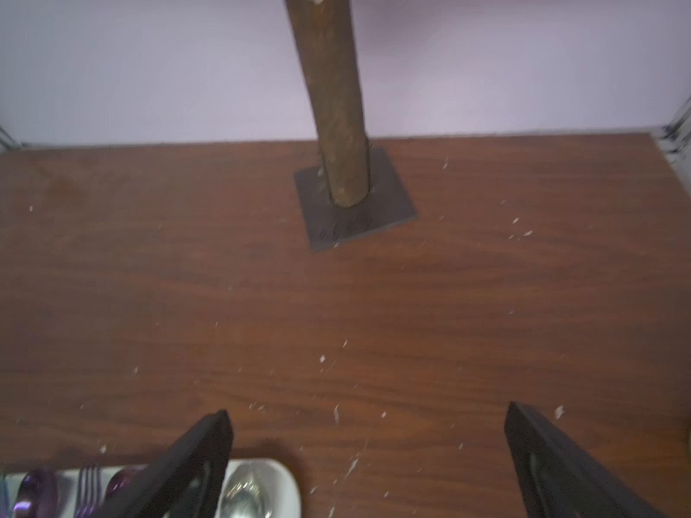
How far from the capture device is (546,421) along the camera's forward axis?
7.8 centimetres

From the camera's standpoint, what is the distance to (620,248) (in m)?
0.309

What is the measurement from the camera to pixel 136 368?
32.4 centimetres

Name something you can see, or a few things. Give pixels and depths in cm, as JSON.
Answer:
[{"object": "silver spoon", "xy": [244, 493], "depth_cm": 25.1}, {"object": "dark base plate", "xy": [357, 224], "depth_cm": 36.7}]

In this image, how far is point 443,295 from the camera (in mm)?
312

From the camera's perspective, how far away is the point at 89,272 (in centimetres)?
40.1

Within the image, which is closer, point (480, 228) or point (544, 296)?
point (544, 296)

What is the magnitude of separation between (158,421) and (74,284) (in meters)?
0.231

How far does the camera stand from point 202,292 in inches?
14.04

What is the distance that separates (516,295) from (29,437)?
520mm

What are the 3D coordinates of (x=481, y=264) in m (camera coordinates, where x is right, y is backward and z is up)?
(0.154, -0.322, -0.006)

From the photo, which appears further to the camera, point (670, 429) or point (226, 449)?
point (670, 429)

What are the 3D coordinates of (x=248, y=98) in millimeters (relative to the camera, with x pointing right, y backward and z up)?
(-150, -461, 235)

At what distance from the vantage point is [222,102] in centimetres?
47.1

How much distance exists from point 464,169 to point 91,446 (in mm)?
515

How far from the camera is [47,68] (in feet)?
1.525

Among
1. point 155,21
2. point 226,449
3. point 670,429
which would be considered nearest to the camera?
point 226,449

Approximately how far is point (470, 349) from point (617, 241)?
0.210m
